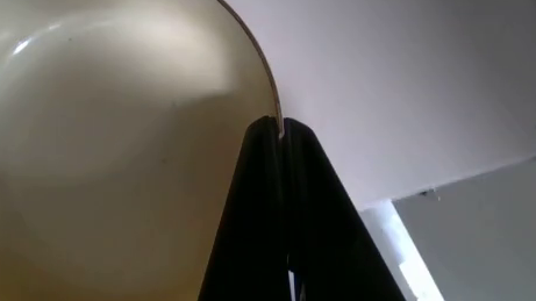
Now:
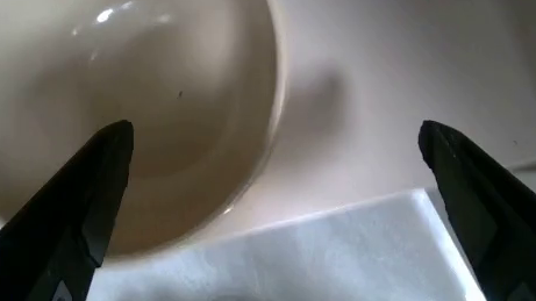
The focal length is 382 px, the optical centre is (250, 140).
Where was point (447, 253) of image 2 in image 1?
[391, 234]
